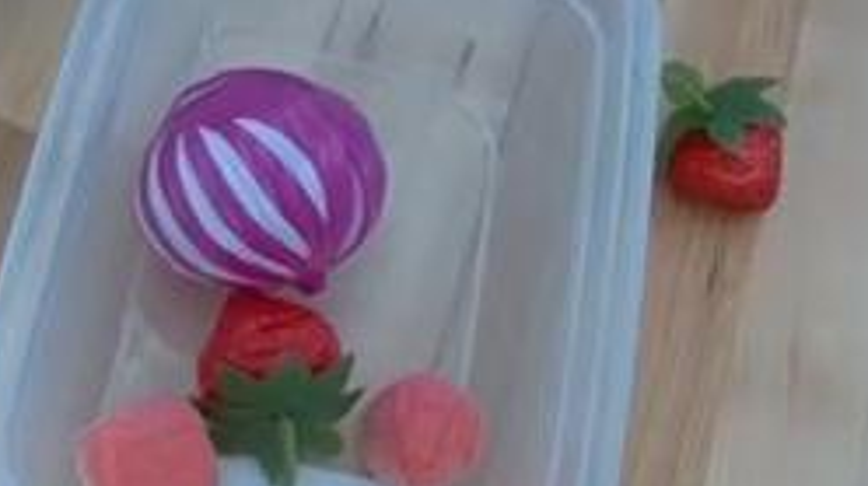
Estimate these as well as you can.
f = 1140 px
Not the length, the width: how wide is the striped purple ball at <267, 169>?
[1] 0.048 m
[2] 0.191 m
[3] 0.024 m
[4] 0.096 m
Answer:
1
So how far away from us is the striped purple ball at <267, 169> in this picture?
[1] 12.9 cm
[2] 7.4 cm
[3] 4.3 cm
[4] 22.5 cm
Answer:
4
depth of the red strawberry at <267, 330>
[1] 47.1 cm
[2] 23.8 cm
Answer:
2
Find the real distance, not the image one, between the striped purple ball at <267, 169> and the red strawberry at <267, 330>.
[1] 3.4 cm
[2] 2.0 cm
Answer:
1
